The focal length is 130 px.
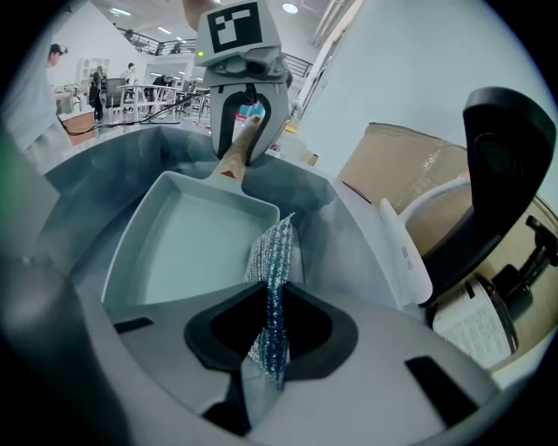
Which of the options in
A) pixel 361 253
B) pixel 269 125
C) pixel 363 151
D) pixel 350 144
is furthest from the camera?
pixel 350 144

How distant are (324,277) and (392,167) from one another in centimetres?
29.1

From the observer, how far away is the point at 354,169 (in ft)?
1.246

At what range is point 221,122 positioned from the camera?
5.44 inches

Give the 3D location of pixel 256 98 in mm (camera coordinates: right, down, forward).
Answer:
(-28, -160, 137)

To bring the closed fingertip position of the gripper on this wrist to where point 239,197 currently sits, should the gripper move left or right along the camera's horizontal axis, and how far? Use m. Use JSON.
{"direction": "left", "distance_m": 0.042}

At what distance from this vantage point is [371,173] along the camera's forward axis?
0.299m

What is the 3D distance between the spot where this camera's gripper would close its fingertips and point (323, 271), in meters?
0.098

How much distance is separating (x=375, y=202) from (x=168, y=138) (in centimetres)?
45.0

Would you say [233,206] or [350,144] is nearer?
[233,206]

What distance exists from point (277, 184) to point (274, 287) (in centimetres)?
18.8

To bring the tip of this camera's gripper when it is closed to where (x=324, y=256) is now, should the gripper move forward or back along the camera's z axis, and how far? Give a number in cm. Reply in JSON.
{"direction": "forward", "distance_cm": 7.2}

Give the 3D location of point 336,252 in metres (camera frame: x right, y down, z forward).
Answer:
(0.076, 0.043, 0.158)

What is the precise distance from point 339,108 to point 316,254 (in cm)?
90.0

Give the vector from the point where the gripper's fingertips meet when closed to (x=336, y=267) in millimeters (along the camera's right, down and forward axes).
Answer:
(80, 7, 42)

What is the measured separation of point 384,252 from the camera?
4.44 inches

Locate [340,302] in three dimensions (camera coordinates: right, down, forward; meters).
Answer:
(0.036, 0.048, 0.064)

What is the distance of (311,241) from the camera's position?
0.752 ft

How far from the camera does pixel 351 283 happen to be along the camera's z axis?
118 millimetres

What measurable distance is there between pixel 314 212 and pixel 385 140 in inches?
11.90

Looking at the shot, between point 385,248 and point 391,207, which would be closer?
point 385,248

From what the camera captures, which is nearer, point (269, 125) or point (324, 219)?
point (269, 125)

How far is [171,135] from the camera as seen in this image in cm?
17.6

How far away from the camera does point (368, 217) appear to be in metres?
0.173

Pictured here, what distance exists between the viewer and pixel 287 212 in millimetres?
286

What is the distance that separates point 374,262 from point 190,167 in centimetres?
31.5

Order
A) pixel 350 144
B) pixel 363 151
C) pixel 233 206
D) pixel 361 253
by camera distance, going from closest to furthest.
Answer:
pixel 361 253
pixel 233 206
pixel 363 151
pixel 350 144
